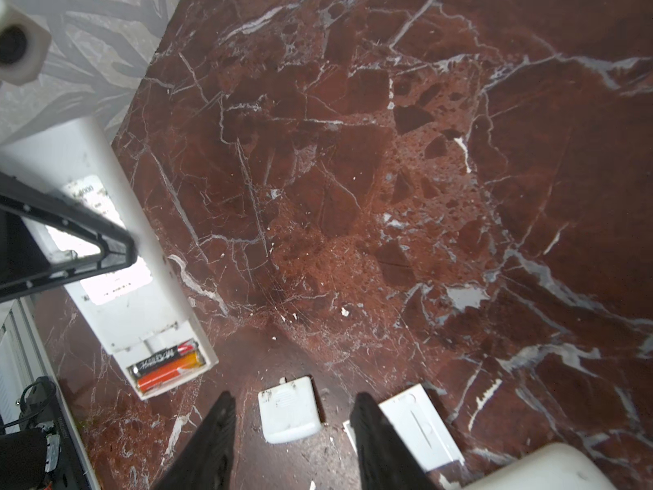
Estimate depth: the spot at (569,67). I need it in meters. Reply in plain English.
The estimated depth of the spot at (569,67) from the camera is 0.193m.
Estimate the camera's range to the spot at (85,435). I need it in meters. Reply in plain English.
Looking through the camera, the spot at (85,435) is about 0.290m away.
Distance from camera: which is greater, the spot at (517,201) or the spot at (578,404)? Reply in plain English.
Comparing the spot at (578,404) and the spot at (517,201), the more distant object is the spot at (517,201).
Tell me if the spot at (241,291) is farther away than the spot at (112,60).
Nope.
